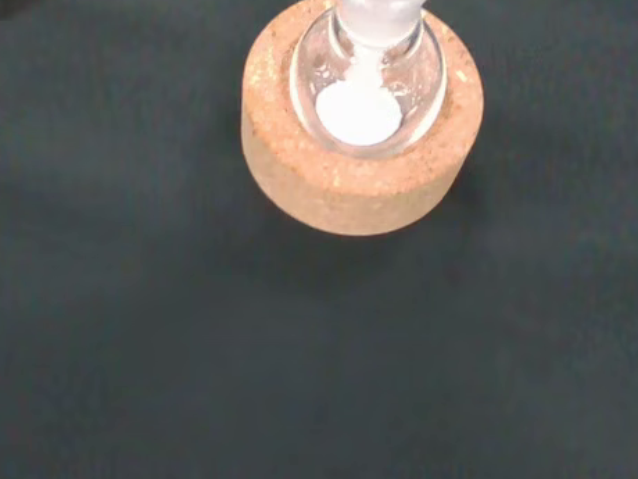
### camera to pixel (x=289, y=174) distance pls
10.5in.

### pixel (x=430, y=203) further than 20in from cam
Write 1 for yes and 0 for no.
0

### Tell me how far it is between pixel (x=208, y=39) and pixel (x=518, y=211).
5.0in.

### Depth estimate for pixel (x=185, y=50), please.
12.2in.

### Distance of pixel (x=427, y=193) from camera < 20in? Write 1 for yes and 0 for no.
1

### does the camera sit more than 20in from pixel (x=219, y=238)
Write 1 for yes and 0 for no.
0

